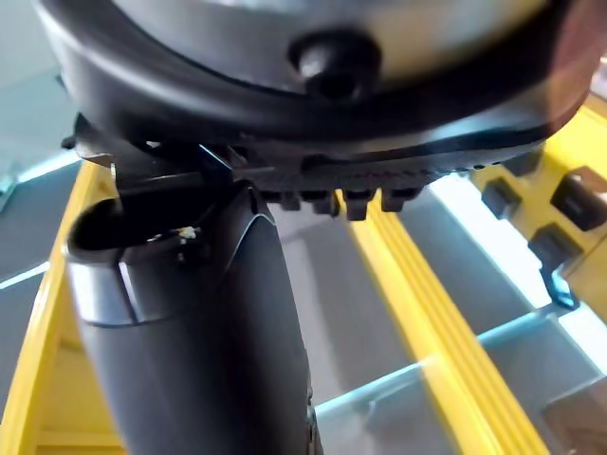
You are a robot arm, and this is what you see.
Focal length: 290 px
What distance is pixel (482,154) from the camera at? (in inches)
2.7 inches

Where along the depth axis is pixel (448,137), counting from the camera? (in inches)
2.5 inches

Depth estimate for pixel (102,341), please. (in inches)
2.1 inches

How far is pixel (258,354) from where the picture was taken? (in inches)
2.6 inches

